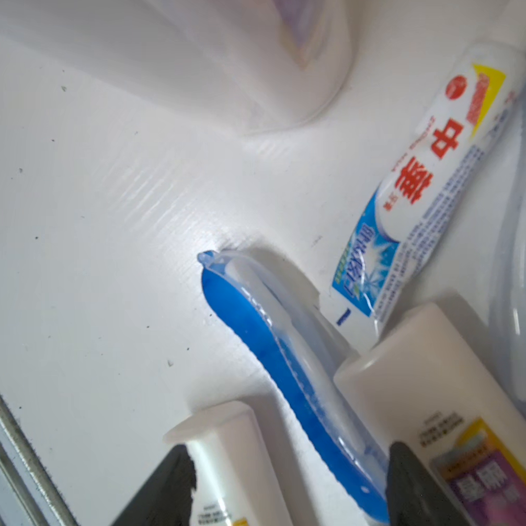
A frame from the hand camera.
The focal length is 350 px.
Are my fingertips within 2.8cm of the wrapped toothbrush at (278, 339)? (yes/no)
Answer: no
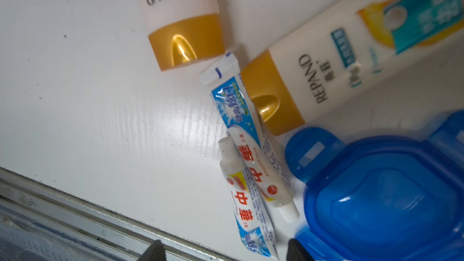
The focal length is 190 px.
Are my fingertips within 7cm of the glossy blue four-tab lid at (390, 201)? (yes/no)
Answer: no
